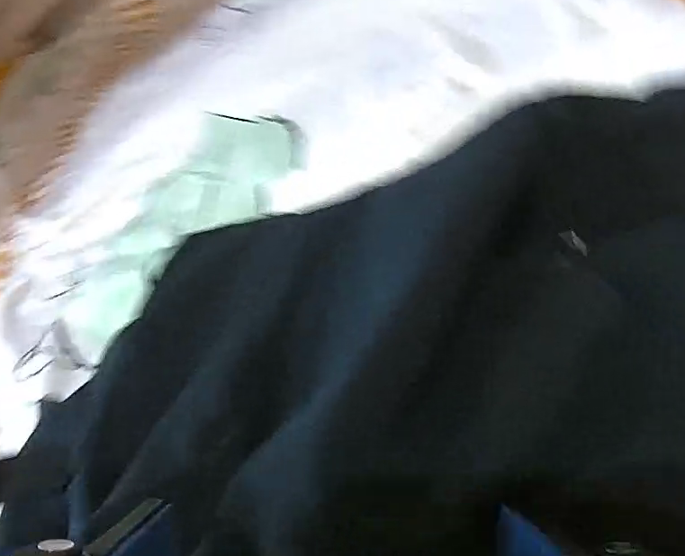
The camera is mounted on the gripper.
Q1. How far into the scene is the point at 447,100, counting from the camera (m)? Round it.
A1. 0.38

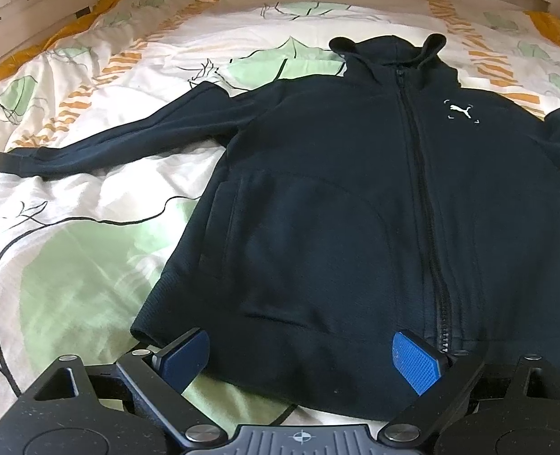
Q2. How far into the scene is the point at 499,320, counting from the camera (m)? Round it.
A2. 0.20

